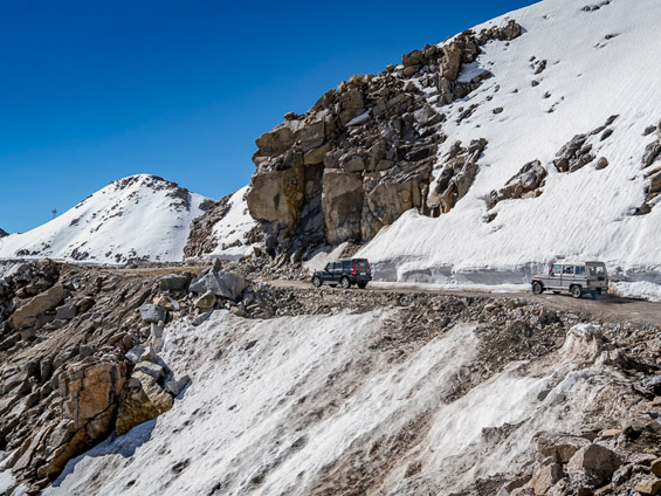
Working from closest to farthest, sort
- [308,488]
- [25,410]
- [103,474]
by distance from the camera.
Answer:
[308,488] → [103,474] → [25,410]

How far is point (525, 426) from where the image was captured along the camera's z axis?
28.5 feet

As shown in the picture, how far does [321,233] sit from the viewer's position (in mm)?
44452

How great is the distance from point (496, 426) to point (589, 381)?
2.10m

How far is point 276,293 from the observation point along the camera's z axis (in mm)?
24418

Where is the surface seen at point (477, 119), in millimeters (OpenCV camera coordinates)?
(14091, -12227, 43631)

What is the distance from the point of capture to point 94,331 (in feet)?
83.7

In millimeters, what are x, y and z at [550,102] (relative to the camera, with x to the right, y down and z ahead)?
(19985, -13241, 40949)

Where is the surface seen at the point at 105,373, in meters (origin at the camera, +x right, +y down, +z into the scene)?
(-8.87, 5.01, 19.59)

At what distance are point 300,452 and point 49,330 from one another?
22270 mm

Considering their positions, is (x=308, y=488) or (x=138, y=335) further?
(x=138, y=335)

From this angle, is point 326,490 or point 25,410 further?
point 25,410

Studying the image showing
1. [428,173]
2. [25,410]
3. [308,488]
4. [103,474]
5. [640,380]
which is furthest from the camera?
[428,173]

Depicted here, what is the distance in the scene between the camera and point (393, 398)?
12.9 metres

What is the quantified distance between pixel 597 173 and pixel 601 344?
2139cm

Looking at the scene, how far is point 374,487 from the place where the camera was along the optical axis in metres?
10.1

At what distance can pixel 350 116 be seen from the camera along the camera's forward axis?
4841 cm

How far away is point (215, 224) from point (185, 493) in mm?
70486

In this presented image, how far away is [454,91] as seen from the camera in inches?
1927

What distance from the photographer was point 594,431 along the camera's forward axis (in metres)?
7.26

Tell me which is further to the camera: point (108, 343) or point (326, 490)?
point (108, 343)

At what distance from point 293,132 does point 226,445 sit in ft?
128

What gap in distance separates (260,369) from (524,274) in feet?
52.1
